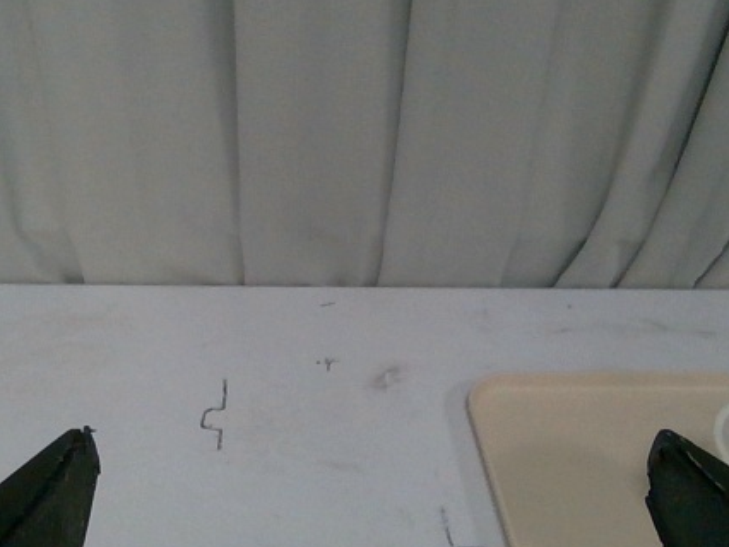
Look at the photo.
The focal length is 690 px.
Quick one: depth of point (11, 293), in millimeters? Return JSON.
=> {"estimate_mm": 579}
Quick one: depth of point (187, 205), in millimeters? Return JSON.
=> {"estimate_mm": 540}
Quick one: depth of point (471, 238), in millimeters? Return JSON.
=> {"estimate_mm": 581}
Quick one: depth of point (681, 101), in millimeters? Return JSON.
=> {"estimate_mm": 523}
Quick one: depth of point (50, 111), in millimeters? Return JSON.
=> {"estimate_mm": 475}
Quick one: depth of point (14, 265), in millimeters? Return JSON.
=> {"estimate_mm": 568}
